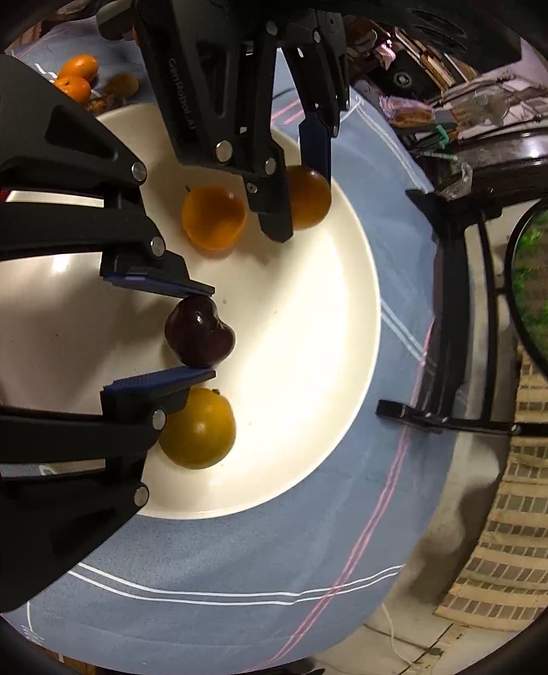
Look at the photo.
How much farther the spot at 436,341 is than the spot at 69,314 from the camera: 20.8 cm.
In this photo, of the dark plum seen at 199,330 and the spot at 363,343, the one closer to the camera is the dark plum seen at 199,330.
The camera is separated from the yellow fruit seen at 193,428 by 10.5 cm.
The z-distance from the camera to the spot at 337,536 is 18.3 cm.
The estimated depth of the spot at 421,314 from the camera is 29.4 cm.
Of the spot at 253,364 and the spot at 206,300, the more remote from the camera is the spot at 253,364.
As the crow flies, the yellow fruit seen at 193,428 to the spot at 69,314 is 8.7 cm.
